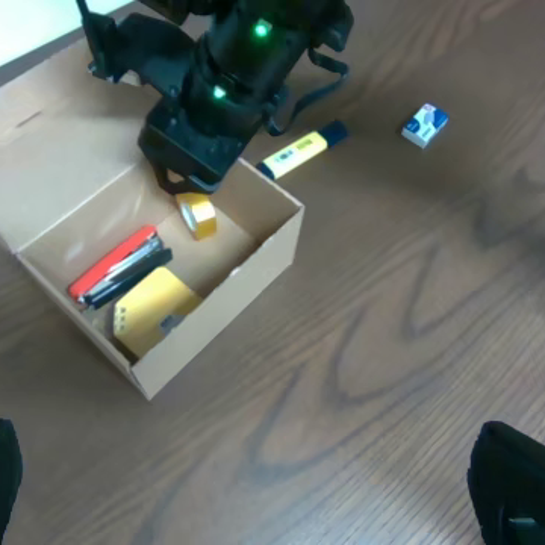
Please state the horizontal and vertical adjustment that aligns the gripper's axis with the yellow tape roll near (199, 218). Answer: 1.6in left and 3.5in down
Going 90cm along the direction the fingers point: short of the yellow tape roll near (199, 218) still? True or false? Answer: false
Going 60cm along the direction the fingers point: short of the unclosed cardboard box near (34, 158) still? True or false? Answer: false
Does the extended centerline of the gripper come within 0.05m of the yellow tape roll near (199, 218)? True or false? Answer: false
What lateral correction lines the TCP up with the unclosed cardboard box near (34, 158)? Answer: 7.3in left
